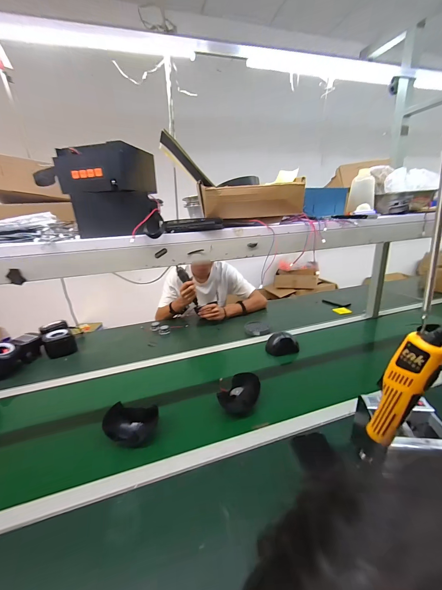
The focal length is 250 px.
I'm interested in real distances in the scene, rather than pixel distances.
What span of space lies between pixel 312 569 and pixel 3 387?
1.110 m

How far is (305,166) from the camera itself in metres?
1.288

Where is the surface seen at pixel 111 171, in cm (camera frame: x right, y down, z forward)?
(-17.3, -19.4, 39.9)

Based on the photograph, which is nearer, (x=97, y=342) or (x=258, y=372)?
(x=258, y=372)

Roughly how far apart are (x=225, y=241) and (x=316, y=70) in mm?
1085

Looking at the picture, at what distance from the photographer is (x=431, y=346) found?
28.3cm

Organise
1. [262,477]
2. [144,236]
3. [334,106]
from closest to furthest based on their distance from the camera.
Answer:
[144,236] → [262,477] → [334,106]

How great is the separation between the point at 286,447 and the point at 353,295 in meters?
0.999

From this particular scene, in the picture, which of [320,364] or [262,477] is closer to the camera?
[262,477]

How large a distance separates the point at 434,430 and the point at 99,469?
92.1 centimetres

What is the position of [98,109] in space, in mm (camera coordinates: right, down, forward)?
(-428, -649, 891)

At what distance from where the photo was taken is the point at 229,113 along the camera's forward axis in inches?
44.68

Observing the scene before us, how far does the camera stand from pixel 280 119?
3.895 ft

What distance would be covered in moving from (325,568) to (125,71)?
4.464 ft

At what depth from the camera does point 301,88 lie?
3.568 ft

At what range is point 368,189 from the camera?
0.671 m

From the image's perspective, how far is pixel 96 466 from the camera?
808 millimetres

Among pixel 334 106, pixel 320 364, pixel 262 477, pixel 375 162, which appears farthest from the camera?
pixel 334 106

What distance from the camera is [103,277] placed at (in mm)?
2397

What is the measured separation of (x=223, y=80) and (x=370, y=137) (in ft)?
2.218

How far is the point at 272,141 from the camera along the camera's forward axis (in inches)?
49.50

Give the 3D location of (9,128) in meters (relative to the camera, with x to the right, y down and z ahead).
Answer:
(-0.680, -0.535, 0.818)
